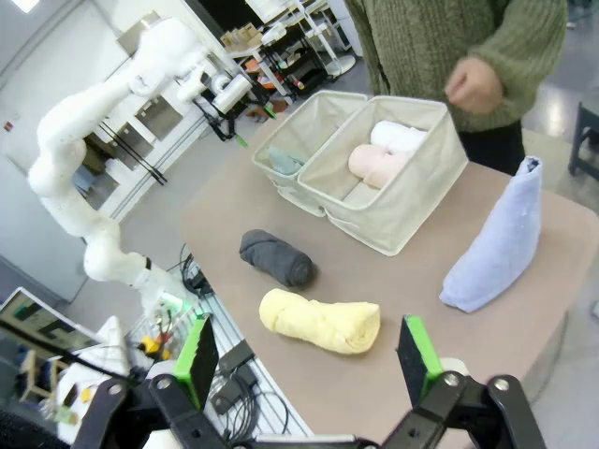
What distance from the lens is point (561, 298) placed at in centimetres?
40.2

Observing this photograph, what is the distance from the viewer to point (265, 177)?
104.3cm

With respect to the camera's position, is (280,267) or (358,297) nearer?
(358,297)

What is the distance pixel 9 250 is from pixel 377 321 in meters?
4.808

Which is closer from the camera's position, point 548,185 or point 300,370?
point 300,370

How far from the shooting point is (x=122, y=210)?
13.596 feet

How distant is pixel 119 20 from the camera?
323.7cm

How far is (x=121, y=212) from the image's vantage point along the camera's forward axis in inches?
163.71

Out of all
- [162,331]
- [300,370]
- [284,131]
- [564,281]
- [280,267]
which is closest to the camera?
[564,281]

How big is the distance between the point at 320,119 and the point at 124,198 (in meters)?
3.978

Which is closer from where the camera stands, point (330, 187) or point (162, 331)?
point (330, 187)

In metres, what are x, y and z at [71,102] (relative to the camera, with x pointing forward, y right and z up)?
(0.598, -0.512, 0.293)

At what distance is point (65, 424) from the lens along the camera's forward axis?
0.958 metres

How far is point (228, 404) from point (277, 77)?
3195 mm

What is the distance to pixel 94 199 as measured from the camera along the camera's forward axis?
12.704 ft

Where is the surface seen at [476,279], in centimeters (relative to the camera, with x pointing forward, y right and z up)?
(44.9, 25.9, -6.8)

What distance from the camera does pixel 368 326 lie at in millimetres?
514

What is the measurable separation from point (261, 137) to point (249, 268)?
60.2 centimetres

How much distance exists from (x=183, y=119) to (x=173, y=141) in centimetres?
32.9

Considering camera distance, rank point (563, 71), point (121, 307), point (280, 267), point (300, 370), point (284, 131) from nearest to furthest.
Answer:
point (300, 370), point (280, 267), point (284, 131), point (563, 71), point (121, 307)

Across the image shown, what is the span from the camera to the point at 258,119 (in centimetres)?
366.1

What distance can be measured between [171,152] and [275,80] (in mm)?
1852

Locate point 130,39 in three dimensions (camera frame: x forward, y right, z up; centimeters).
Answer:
(340.8, -213.7, 243.7)
